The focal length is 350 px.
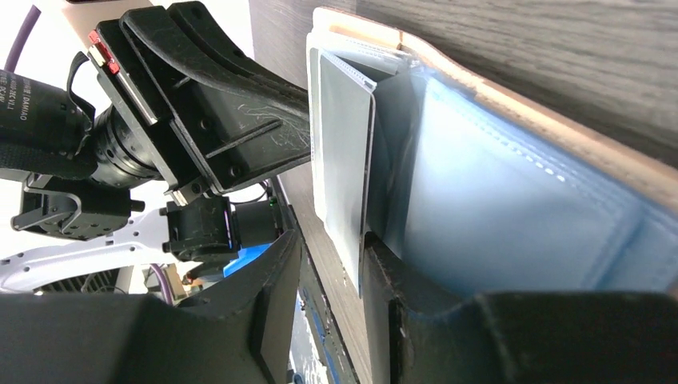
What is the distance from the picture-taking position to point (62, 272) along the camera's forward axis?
39.5cm

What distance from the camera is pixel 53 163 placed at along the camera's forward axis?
0.685 ft

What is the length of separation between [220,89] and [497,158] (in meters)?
0.136

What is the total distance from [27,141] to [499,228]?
241 millimetres

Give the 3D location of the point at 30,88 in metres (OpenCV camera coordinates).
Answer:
(-0.173, -0.061, 0.194)

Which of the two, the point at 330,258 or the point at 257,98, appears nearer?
the point at 257,98

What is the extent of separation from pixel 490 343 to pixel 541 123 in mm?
54

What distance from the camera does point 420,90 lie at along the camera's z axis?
0.319 feet

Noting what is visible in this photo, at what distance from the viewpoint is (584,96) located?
2.49 inches

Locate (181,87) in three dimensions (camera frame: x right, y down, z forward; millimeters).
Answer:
(-78, -55, 175)

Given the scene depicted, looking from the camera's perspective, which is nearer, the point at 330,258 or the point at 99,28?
the point at 99,28

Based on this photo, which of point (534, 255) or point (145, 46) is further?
point (145, 46)

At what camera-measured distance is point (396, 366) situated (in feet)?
0.211

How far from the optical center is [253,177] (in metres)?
0.192

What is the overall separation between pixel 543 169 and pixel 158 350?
0.232 feet

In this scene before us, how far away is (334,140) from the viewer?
0.417 ft

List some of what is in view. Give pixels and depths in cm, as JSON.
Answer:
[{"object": "raised pale credit card", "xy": [344, 151], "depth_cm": 12.0}]

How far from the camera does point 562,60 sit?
0.217 ft
